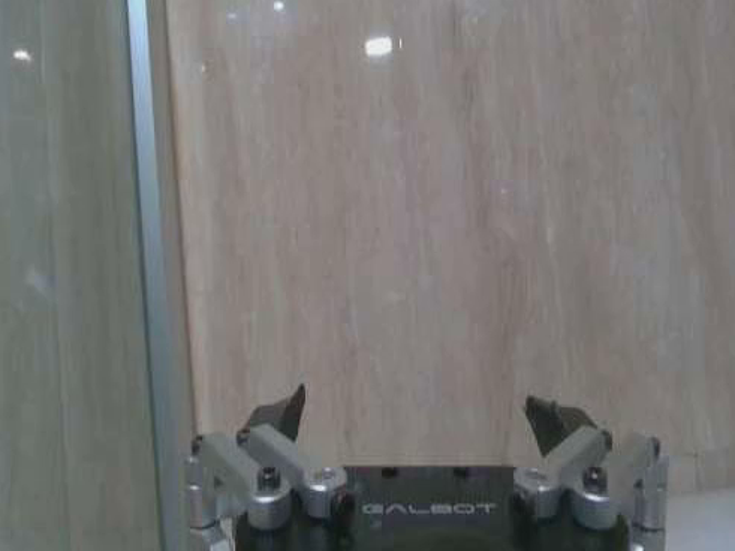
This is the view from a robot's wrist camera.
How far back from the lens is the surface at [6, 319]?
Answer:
About 55.8 cm.
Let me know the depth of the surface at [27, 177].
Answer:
About 56.6 cm.
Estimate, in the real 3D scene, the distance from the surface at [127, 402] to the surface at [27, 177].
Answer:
About 23.4 cm.
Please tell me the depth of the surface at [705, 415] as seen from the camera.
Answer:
About 47.1 cm.
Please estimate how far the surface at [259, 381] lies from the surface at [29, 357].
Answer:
About 25.9 cm.
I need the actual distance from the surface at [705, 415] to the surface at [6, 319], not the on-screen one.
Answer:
About 75.7 cm.
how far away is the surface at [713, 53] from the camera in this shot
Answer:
About 50.9 cm.
